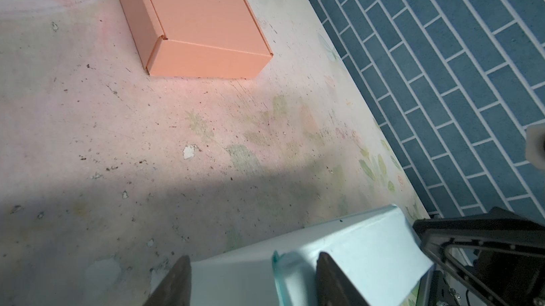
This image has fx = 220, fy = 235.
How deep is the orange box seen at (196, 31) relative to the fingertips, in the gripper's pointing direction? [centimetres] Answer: approx. 17.0 centimetres
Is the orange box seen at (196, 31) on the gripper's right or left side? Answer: left
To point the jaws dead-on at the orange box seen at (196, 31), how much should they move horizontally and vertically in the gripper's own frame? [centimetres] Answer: left: 4.9 centimetres and up: 7.3 centimetres
